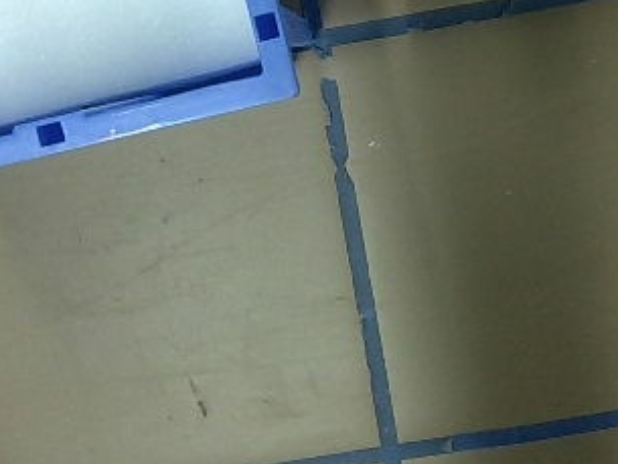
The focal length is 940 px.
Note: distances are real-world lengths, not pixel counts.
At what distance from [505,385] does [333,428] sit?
0.103 m

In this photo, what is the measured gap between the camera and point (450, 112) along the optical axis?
50.7 cm

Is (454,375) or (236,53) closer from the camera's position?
(236,53)

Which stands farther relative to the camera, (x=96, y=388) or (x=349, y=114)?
(x=96, y=388)

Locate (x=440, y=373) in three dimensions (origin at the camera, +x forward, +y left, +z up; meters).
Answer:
(0.539, -0.076, -0.081)

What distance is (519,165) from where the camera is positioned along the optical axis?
51.0 cm

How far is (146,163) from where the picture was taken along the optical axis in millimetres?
530

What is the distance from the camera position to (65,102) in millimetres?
511

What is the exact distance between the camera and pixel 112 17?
0.499 m

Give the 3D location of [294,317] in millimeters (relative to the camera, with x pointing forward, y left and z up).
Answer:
(540, 8, -48)

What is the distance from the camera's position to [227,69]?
497 mm

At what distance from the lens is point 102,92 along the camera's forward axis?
508mm

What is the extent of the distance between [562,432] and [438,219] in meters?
0.144

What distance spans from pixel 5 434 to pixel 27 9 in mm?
248

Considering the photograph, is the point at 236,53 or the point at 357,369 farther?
the point at 357,369

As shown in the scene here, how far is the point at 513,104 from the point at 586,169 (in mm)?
54

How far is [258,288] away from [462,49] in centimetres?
17.6

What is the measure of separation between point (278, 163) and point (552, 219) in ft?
0.510

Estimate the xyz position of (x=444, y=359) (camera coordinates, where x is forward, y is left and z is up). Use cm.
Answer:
(53.7, -7.8, -7.3)

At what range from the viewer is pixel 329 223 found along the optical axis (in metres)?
0.527

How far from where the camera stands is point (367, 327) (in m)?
0.537
